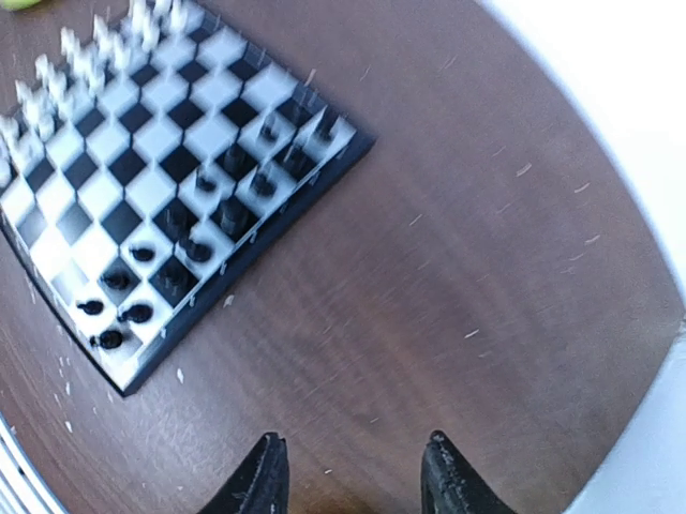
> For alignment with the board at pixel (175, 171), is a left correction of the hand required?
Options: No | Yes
Yes
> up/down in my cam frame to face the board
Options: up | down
up
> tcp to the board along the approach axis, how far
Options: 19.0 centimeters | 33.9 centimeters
19.0 centimeters
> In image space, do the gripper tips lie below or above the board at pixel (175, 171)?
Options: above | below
below
